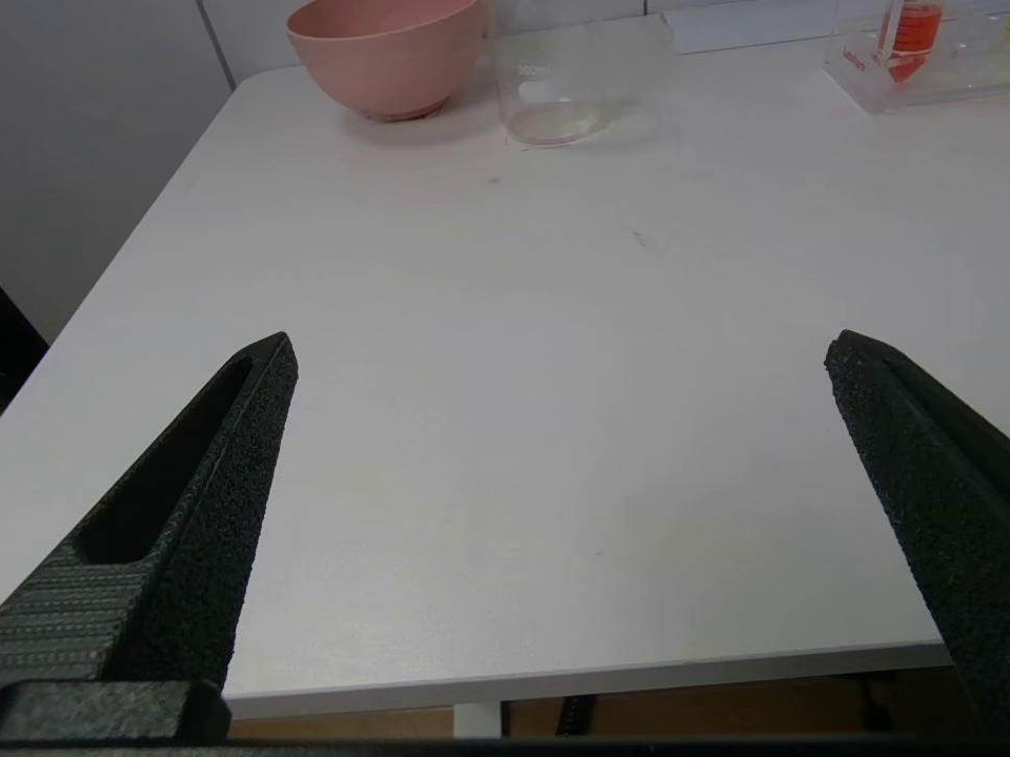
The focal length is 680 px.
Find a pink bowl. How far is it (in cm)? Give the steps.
Location: (390, 50)
Edges: (302, 60), (476, 60)
Apparent span = 476 − 302 = 174 px
Actual span ≈ 12.2 cm
Distance = focal length × actual span / apparent span = 680 × 12.2 / 174 = 47.7 cm
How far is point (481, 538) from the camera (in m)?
0.249
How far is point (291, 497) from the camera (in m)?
0.273
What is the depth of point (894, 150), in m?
0.388
